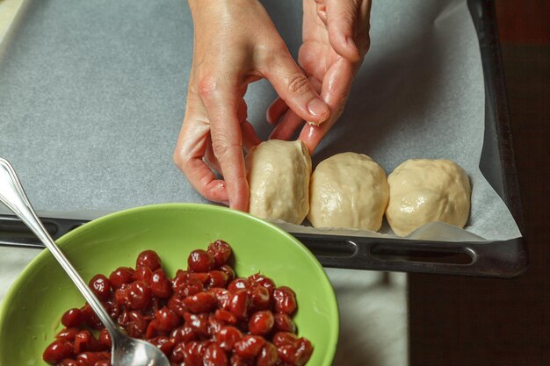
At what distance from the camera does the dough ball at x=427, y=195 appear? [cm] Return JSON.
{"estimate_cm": 65.3}

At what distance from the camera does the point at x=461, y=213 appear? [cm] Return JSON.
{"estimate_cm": 65.3}

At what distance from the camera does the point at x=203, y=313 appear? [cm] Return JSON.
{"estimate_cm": 53.2}

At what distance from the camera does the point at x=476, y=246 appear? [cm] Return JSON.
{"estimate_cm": 58.9}

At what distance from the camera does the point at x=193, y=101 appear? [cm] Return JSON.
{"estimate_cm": 68.2}

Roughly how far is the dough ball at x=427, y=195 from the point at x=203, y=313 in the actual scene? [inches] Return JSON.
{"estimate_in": 8.0}

